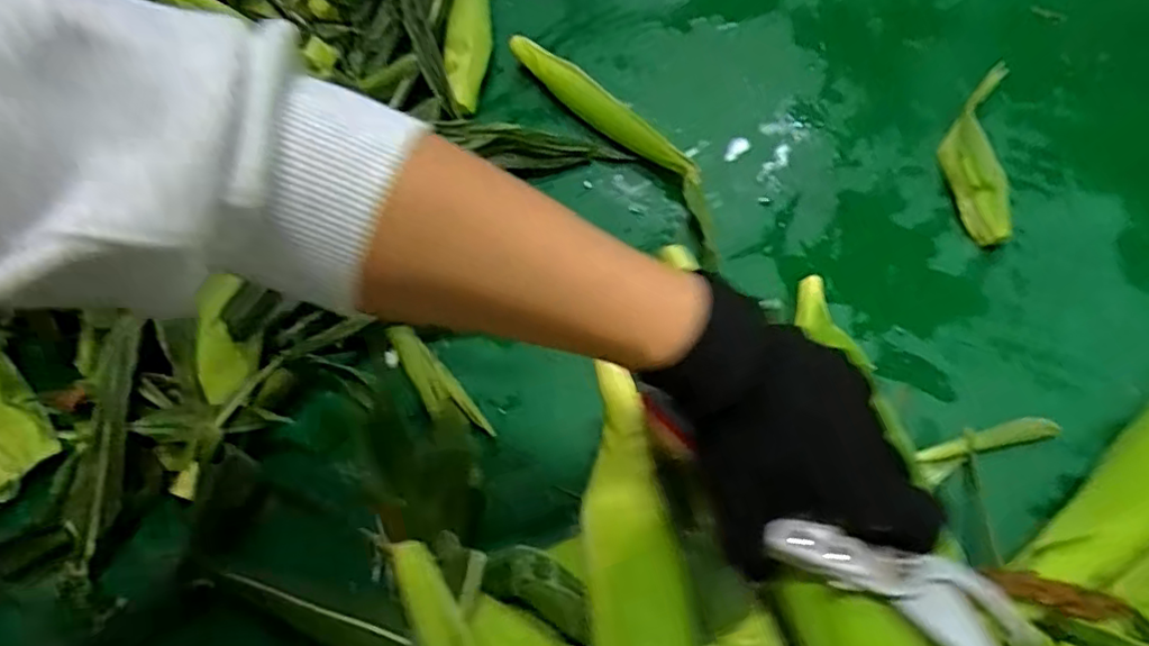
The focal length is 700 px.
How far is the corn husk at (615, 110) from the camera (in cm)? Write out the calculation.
Edge pixels: (512, 36), (697, 182)
Actual size ≈ 20.4 cm
Size in the image = √((697 − 512)² + (182 − 36)²) = 236 px
Depth = focal length × actual size / size in the image = 700 × 20.4 / 236 = 60.5 cm
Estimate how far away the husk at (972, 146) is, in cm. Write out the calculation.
Edge pixels: (995, 64), (999, 245)
Actual size ≈ 14.9 cm
Size in the image = √((999 − 995)² + (245 − 64)²) = 181 px
Depth = focal length × actual size / size in the image = 700 × 14.9 / 181 = 57.6 cm
